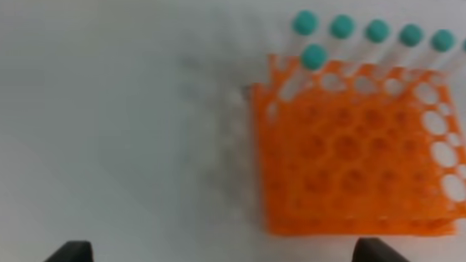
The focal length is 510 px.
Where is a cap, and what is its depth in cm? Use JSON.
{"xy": [306, 22], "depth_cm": 44.9}
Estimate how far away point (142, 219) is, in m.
0.442
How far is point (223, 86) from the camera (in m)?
0.539
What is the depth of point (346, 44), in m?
0.619
